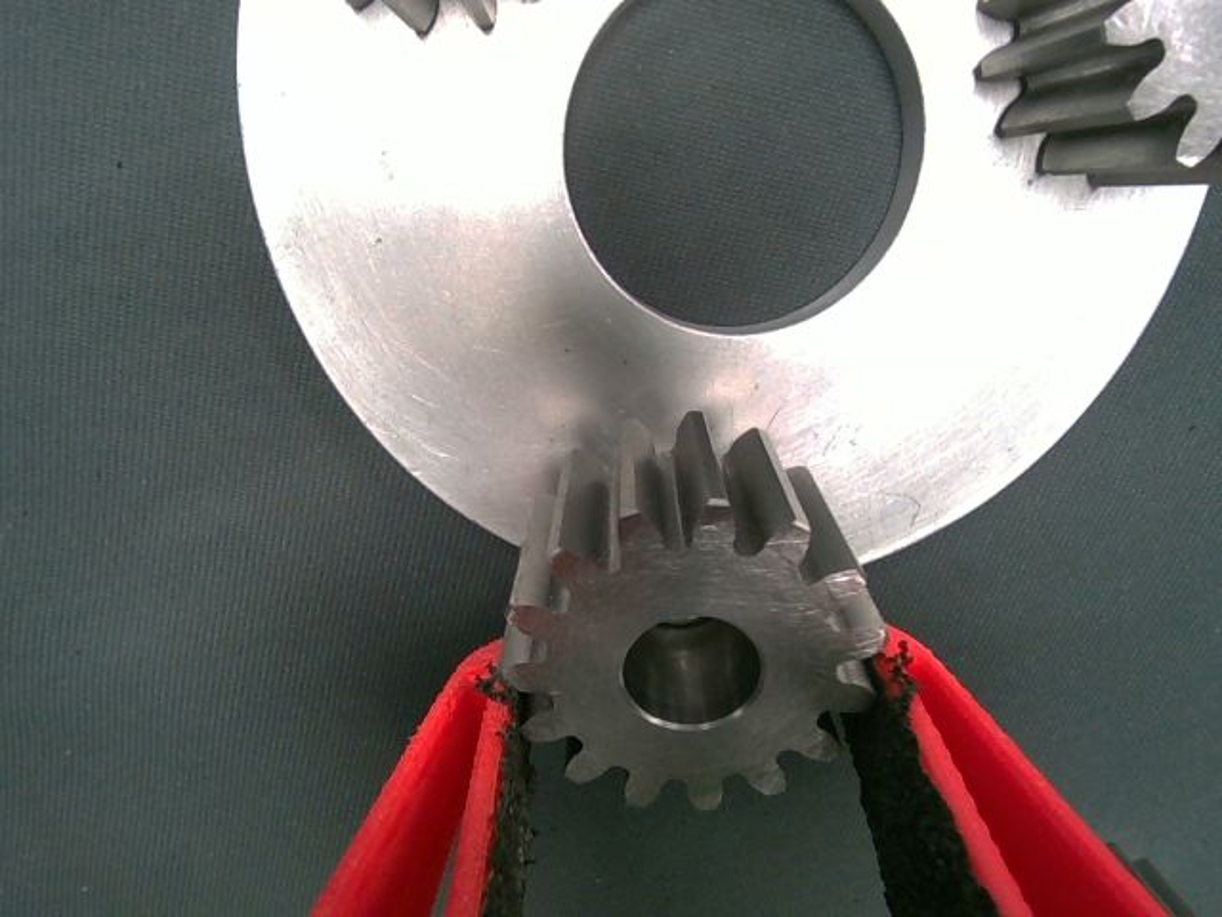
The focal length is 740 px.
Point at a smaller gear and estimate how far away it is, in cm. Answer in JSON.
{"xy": [690, 652], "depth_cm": 8.7}
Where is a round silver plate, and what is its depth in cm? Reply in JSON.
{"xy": [419, 289], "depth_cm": 10.4}
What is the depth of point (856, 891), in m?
0.160
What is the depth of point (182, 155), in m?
0.103
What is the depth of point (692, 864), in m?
0.155
